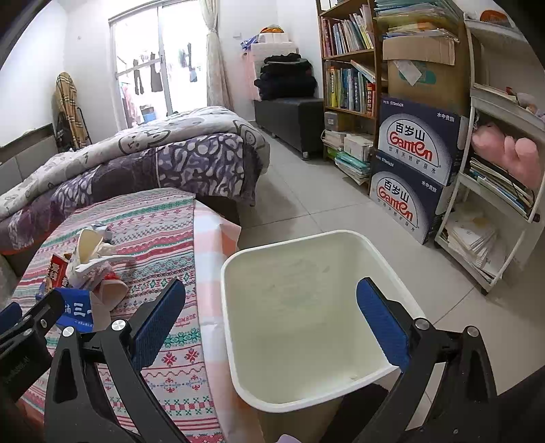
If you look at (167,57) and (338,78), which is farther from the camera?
(167,57)

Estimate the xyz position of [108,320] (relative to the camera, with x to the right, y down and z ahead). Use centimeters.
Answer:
(-22.8, 13.5, 20.1)

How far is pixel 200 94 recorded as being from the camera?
218.5cm

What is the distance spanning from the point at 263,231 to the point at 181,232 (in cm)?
44.5

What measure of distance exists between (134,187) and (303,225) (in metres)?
0.612

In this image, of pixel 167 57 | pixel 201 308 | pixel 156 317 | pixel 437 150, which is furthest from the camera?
pixel 167 57

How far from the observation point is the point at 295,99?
4.492 feet

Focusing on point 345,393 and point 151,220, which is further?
point 151,220

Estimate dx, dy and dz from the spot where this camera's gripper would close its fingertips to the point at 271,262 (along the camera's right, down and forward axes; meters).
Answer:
(-0.003, 0.024, 0.188)

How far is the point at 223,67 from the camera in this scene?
1.943 meters

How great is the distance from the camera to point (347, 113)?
1026 millimetres

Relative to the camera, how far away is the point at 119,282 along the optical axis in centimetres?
23.1

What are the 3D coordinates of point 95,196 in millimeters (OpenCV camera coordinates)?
(-596, -89, 514)

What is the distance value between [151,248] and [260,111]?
7.009 feet

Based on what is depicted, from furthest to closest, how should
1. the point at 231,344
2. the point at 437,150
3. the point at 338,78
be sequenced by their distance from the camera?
the point at 338,78 → the point at 437,150 → the point at 231,344

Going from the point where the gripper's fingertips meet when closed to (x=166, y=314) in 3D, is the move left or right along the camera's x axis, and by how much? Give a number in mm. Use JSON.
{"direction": "left", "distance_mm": 50}

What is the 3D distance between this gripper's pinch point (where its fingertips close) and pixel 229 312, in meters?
0.130

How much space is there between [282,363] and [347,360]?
0.441 feet

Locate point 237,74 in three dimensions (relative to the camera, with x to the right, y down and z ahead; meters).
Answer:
(-0.416, -1.773, 2.031)

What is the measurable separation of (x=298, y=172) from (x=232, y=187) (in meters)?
0.678

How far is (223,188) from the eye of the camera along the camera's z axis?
571mm

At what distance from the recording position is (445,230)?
0.561 metres

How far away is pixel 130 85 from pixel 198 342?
3042 mm

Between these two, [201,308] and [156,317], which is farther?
[201,308]

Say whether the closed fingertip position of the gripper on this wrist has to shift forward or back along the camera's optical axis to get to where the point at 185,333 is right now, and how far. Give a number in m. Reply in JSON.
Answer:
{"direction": "forward", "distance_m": 0.071}

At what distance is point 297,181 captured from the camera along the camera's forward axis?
1095 mm

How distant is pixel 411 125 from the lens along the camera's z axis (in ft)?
1.818
